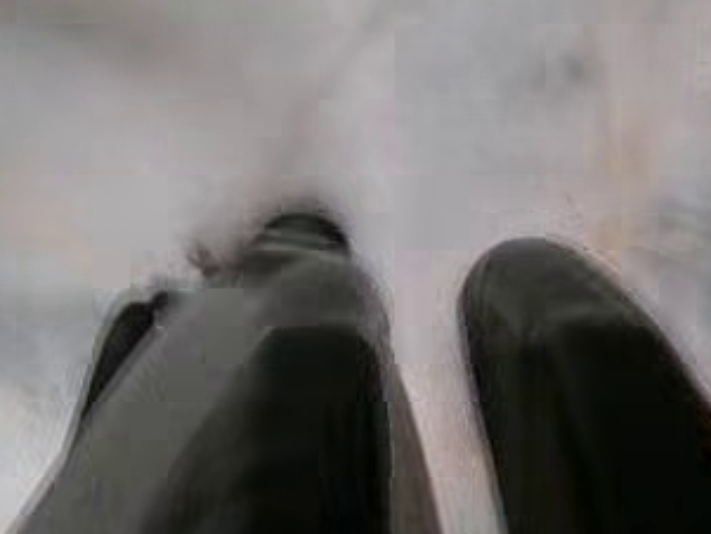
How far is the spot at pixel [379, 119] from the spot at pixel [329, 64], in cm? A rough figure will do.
5 cm
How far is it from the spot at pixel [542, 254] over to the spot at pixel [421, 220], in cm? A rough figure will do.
50 cm
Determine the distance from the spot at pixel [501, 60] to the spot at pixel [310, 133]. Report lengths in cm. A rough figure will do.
13 cm
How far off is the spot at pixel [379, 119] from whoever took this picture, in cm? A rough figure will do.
60 cm
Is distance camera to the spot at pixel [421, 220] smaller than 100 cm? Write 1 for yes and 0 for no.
1
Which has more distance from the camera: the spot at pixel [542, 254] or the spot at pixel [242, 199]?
the spot at pixel [242, 199]
